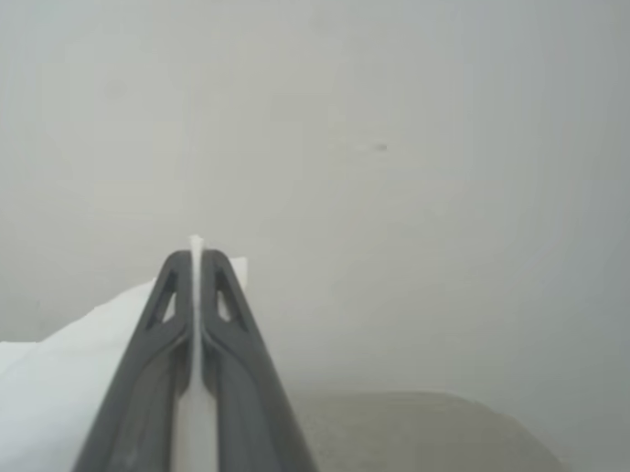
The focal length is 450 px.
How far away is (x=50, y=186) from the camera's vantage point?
0.38 m

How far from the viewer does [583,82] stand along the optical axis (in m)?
0.45

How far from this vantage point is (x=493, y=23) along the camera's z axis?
419 millimetres

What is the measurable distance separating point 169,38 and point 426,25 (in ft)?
0.72

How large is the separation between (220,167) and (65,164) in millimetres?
143

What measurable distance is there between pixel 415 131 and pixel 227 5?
0.20 meters

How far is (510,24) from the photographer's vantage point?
1.385 feet

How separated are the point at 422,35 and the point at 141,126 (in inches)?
10.14

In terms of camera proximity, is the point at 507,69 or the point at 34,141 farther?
the point at 507,69

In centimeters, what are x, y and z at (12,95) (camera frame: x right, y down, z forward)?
(-26.0, -12.2, 33.8)

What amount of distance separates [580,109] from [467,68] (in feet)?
0.37

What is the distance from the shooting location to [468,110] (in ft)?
1.46

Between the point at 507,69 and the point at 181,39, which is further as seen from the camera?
the point at 507,69

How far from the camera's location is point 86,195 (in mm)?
386

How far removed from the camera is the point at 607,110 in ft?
1.53

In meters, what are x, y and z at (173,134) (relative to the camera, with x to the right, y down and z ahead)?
(-0.125, -0.090, 0.382)

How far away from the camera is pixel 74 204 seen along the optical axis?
0.39 meters

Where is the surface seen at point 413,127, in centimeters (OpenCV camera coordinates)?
(8.8, -10.0, 43.9)

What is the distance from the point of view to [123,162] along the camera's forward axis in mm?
382

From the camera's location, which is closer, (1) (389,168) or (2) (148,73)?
(2) (148,73)

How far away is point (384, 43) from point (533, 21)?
130mm
